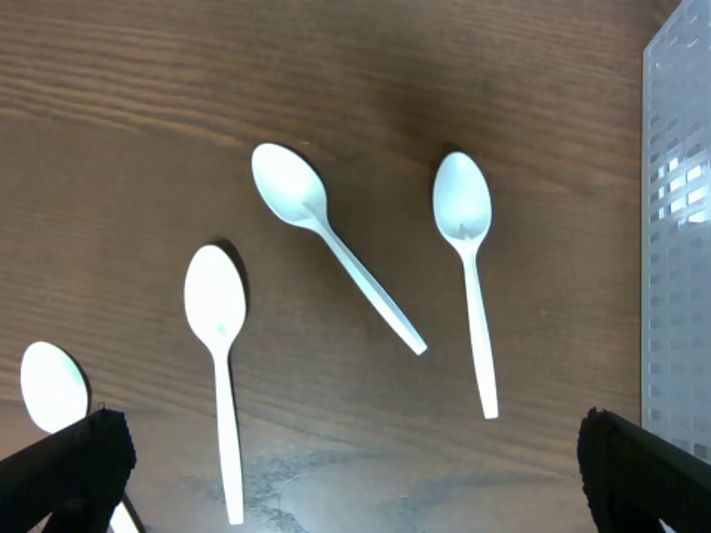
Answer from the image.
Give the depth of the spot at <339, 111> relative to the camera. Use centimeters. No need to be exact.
The camera sees the spot at <339, 111> at a depth of 34 centimeters.
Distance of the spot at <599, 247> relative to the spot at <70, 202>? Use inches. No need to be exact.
The distance of the spot at <70, 202> from the spot at <599, 247> is about 14 inches.
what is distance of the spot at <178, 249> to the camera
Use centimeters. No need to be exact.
The spot at <178, 249> appears at a camera distance of 32 centimeters.
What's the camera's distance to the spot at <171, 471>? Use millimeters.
The spot at <171, 471> is at a depth of 291 millimeters.
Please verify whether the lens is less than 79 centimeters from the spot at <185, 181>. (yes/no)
Yes
